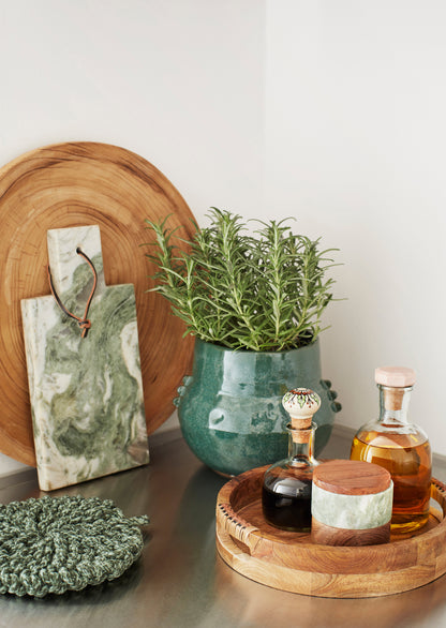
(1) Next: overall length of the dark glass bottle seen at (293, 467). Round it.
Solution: 16 centimetres.
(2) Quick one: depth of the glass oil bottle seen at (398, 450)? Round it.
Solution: 122 centimetres.
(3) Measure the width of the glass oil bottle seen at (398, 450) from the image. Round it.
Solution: 9 centimetres.
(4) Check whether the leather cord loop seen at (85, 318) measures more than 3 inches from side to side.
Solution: No.
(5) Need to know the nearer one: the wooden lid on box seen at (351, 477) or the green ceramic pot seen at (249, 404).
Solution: The wooden lid on box.
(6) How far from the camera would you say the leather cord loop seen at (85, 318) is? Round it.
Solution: 140 centimetres.
